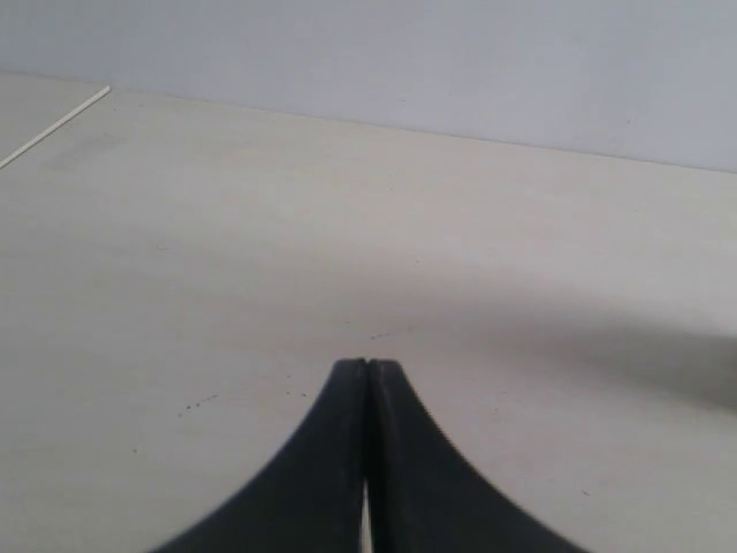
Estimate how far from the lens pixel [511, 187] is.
Approx. 55.0 centimeters.
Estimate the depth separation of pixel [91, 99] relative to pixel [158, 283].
Approx. 21.8 centimeters.
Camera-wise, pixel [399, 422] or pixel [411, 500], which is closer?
Pixel [411, 500].
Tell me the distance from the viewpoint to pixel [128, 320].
Approx. 36.2 centimeters.
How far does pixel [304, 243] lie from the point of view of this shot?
Approx. 44.5 centimeters.
